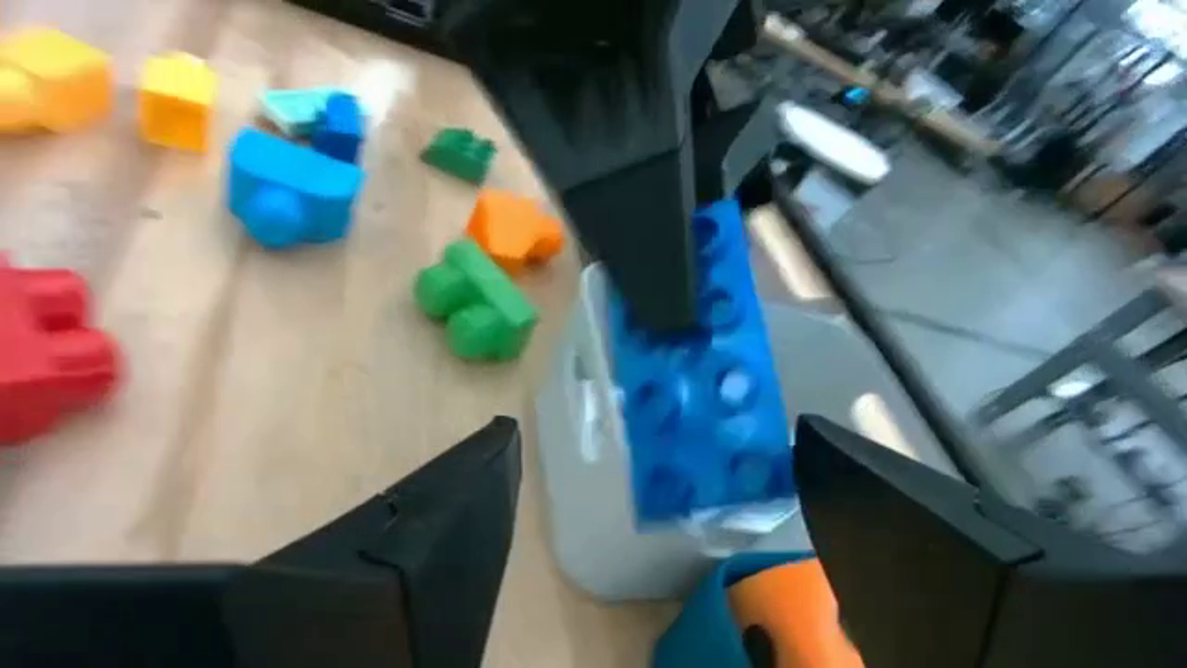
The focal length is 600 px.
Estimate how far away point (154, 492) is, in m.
0.209
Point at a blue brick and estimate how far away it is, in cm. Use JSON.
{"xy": [694, 377], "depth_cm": 11.5}
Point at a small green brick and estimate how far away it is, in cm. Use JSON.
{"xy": [472, 297], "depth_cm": 31.6}
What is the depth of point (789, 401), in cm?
38.8
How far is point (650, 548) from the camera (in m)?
0.219
